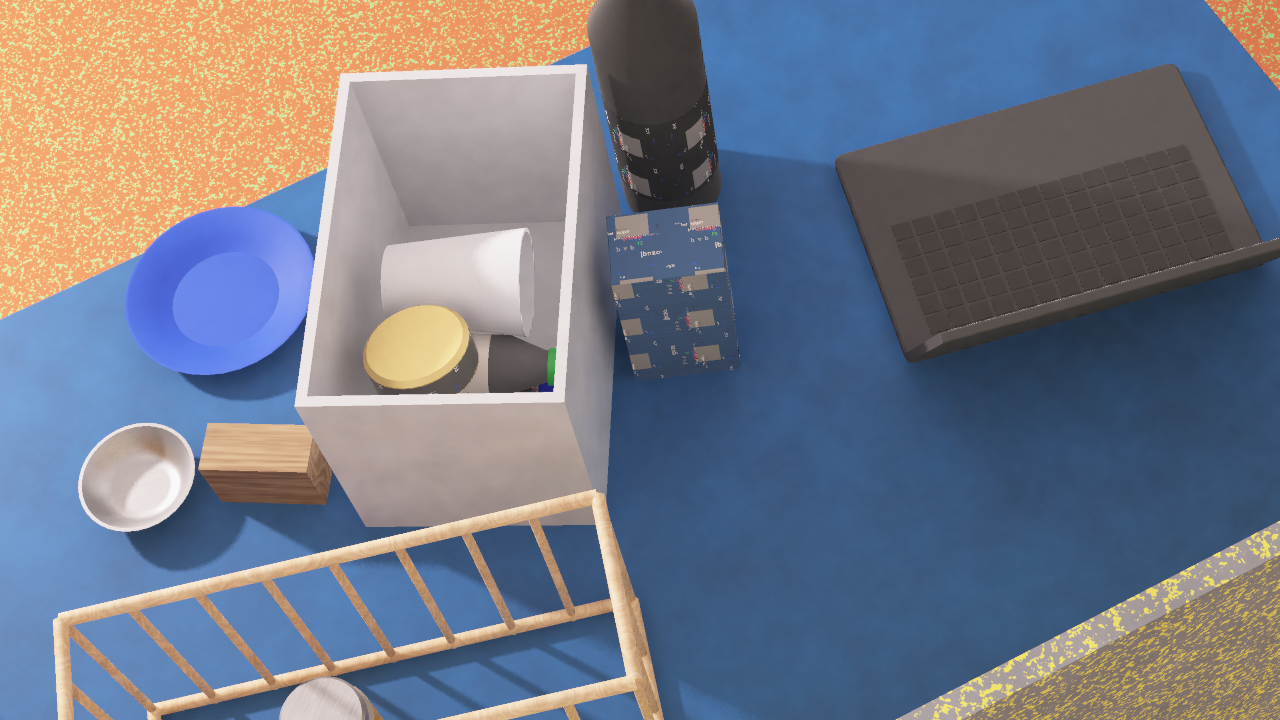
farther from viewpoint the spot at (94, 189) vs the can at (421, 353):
The spot at (94, 189)
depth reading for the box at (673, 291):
1.56 m
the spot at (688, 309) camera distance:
1.58 m
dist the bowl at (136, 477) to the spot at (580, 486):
0.40 m
